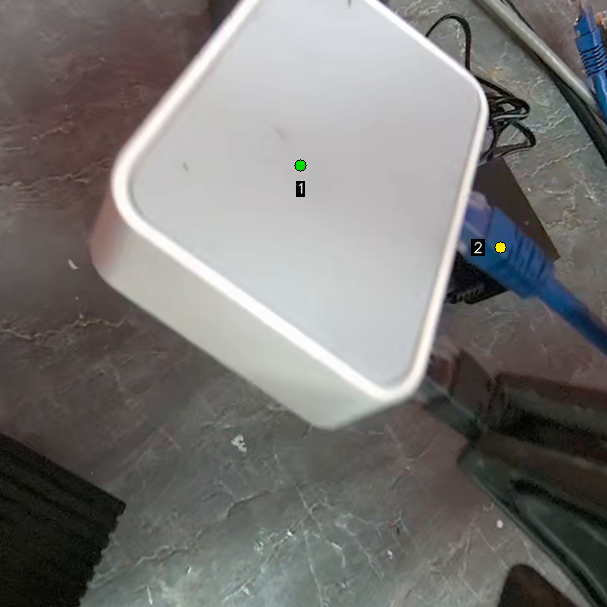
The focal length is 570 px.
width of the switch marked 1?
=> 69 millimeters
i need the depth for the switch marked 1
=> 117 millimeters
